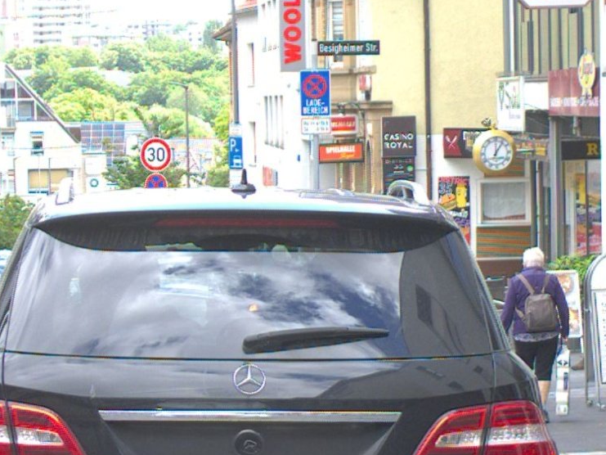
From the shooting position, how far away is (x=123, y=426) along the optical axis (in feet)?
25.2

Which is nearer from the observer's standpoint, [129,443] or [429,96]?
[129,443]

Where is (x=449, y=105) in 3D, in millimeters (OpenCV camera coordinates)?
(2916, -2410, 56256)

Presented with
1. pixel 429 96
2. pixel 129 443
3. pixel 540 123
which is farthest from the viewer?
pixel 429 96

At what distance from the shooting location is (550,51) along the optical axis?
169 ft

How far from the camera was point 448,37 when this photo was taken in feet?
185

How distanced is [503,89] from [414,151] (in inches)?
86.6

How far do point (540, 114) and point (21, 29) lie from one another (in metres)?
26.0

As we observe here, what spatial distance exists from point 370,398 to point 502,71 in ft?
160

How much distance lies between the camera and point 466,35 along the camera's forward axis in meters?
56.3

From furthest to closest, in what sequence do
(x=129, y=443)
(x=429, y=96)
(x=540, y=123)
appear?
(x=429, y=96) > (x=540, y=123) > (x=129, y=443)

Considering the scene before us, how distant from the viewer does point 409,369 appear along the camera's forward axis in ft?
25.8

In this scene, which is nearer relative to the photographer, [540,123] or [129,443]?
[129,443]

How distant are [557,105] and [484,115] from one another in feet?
15.7

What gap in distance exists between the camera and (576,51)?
49.3 m

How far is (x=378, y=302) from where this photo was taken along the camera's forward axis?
7.94m

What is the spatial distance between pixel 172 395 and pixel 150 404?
0.08 m

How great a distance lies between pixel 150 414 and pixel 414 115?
48.7m

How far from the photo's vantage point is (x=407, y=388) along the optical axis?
765 centimetres

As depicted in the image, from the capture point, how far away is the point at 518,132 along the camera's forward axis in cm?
5504

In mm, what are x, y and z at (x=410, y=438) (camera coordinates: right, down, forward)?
(299, 577, 7748)

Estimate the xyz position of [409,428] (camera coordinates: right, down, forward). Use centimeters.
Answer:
(29, 55, 773)
